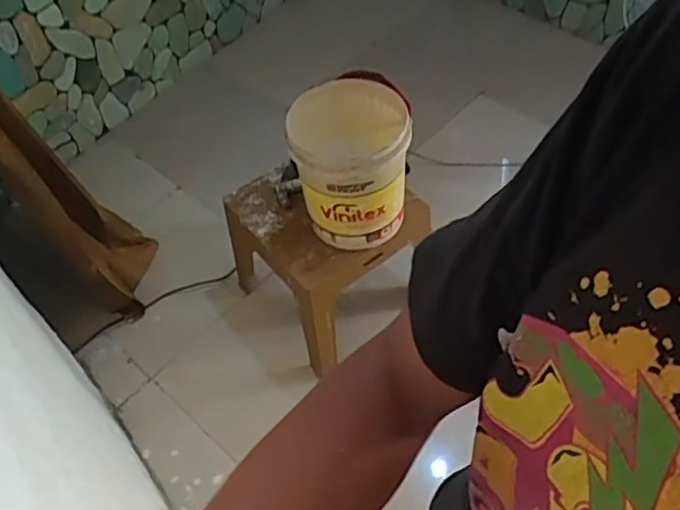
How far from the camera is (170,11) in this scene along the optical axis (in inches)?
97.78

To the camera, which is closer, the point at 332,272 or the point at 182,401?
the point at 332,272

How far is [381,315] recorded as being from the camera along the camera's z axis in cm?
221.4

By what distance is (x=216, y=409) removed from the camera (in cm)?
215.2

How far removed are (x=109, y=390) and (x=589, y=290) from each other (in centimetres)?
200.1

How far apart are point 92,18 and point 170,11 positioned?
14.27 inches

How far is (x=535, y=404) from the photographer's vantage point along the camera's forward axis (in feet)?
1.034

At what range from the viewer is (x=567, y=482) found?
0.296m

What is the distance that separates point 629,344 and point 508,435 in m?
0.116

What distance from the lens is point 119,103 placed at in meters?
2.668

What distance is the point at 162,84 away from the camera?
277.6cm

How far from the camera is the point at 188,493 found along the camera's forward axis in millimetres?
1905

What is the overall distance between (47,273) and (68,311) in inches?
5.80

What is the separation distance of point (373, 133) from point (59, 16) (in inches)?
46.25

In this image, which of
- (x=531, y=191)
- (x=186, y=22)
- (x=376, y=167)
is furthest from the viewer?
(x=186, y=22)

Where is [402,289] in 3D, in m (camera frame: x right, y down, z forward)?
(0.208, 0.116, 2.217)

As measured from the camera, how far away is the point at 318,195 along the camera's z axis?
162.4 cm

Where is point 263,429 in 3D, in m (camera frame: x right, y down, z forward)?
(-0.248, 0.566, 2.156)

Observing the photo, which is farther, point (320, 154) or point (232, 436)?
point (232, 436)

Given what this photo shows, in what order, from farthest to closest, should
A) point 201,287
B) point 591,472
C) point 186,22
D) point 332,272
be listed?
point 186,22
point 201,287
point 332,272
point 591,472

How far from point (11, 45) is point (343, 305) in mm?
1374

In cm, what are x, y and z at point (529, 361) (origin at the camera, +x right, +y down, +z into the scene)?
(8.9, 5.0, 31.2)

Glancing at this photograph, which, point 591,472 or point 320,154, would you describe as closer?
point 591,472
